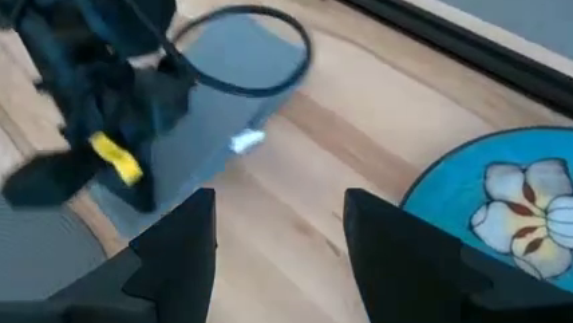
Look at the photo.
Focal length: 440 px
am i right that the surface at (525, 240) is further from camera than the grey cloth napkin at (221, 154)
(yes/no) No
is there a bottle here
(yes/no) No
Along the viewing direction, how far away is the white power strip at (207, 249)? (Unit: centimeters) There isn't a white power strip in this view.
